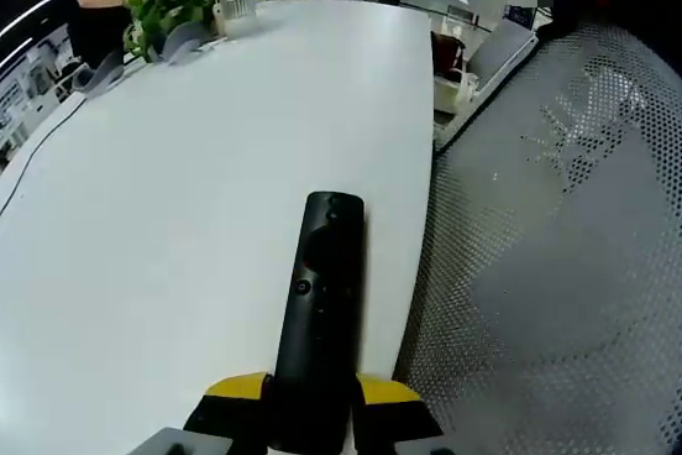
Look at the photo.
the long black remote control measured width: 3 cm
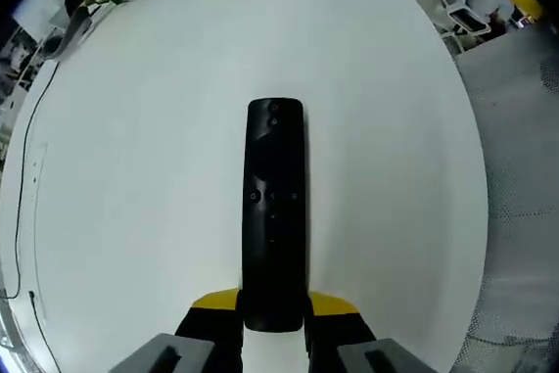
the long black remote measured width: 3 cm
